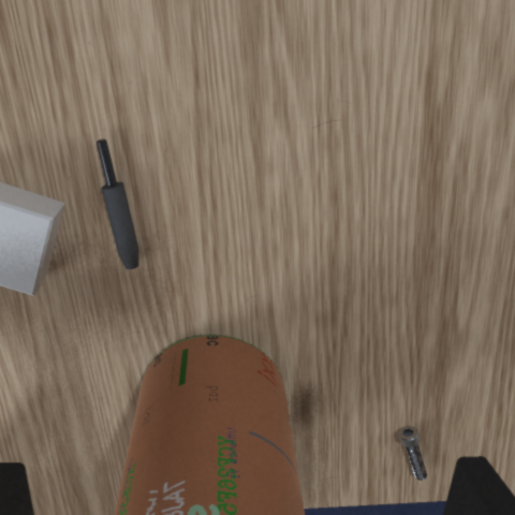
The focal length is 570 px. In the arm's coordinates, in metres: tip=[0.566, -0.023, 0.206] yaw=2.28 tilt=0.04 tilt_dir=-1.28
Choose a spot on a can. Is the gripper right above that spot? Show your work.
Can: at (211, 435)
Going straight down, the gripper lands at: (233, 281)
Offset right in the picture ~ -0.008 m
Offset up in the picture ~ -0.023 m
Picture right, in the arm's axes = (cos(yaw), sin(yaw)) = (cos(2.28), sin(2.28)) = (-0.651, 0.759)
Picture up, in the arm's axes = (-sin(yaw), cos(yaw)) = (-0.759, -0.651)
Move = offset right * picture right + offset up * picture up = -0.008 * (-0.651, 0.759) + (-0.023) * (-0.759, -0.651) = (0.023, 0.009) m
New position = tip + move = (0.566, -0.023) + (0.023, 0.009) = (0.589, -0.014) m
Distance to move = sqrt(0.023**2 + 0.009**2) = 0.025 m
Lined up (within 0.02 m)? 0.025 >= 0.02, so no
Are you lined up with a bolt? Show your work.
Bolt: at (413, 450)
Going straight down, the gripper lands at: (233, 281)
Offset right in the picture ~ 0.087 m
Offset up in the picture ~ -0.083 m
Picture right, in the arm's axes = (cos(yaw), sin(yaw)) = (cos(2.28), sin(2.28)) = (-0.651, 0.759)
Picture up, in the arm's axes = (-sin(yaw), cos(yaw)) = (-0.759, -0.651)
Move = offset right * picture right + offset up * picture up = 0.087 * (-0.651, 0.759) + (-0.083) * (-0.759, -0.651) = (0.006, 0.120) m
New position = tip + move = (0.566, -0.023) + (0.006, 0.120) = (0.572, 0.097) m
Distance to move = sqrt(0.006**2 + 0.120**2) = 0.120 m
Lined up (within 0.02 m)? 0.120 >= 0.02, so no
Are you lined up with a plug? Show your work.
Plug: at (118, 210)
Going straight down, the gripper lands at: (233, 281)
Offset right in the picture ~ -0.045 m
Offset up in the picture ~ 0.035 m
Picture right, in the arm's axes = (cos(yaw), sin(yaw)) = (cos(2.28), sin(2.28)) = (-0.651, 0.759)
Picture up, in the arm's axes = (-sin(yaw), cos(yaw)) = (-0.759, -0.651)
Move = offset right * picture right + offset up * picture up = -0.045 * (-0.651, 0.759) + 0.035 * (-0.759, -0.651) = (0.003, -0.057) m
New position = tip + move = (0.566, -0.023) + (0.003, -0.057) = (0.569, -0.080) m
Distance to move = sqrt(0.003**2 + (-0.057)**2) = 0.057 m
Lined up (within 0.02 m)? 0.057 >= 0.02, so no
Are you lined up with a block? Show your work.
Block: at (3, 234)
Going straight down, the gripper lands at: (233, 281)
Offset right in the picture ~ -0.087 m
Offset up in the picture ~ 0.029 m
Picture right, in the arm's axes = (cos(yaw), sin(yaw)) = (cos(2.28), sin(2.28)) = (-0.651, 0.759)
Picture up, in the arm's axes = (-sin(yaw), cos(yaw)) = (-0.759, -0.651)
Move = offset right * picture right + offset up * picture up = -0.087 * (-0.651, 0.759) + 0.029 * (-0.759, -0.651) = (0.035, -0.085) m
New position = tip + move = (0.566, -0.023) + (0.035, -0.085) = (0.601, -0.108) m
Distance to move = sqrt(0.035**2 + (-0.085)**2) = 0.092 m
Lined up (within 0.02 m)? 0.092 >= 0.02, so no
